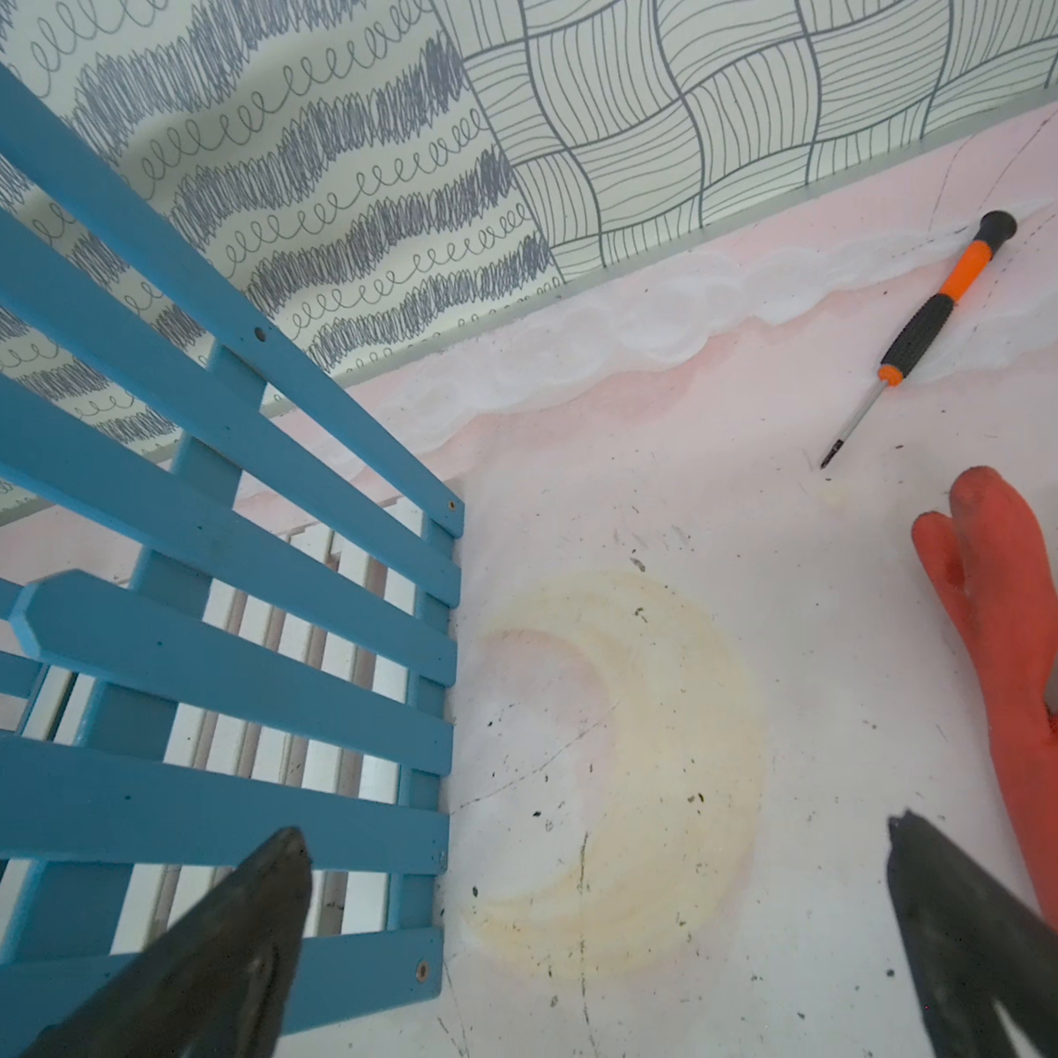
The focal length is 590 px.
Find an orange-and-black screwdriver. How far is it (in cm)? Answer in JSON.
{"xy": [996, 229], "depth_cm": 27.5}
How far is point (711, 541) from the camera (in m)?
0.27
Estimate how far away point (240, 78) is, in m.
0.30
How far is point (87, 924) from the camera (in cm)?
13.4
